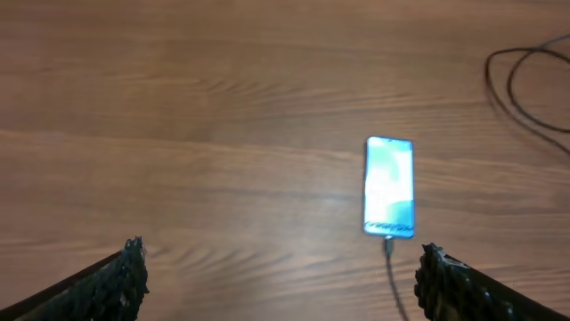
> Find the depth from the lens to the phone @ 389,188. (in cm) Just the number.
45
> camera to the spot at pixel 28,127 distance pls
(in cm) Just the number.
46
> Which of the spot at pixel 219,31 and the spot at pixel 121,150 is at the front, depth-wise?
spot at pixel 121,150
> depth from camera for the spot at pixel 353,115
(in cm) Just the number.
50
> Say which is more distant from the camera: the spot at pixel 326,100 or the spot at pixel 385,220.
spot at pixel 326,100
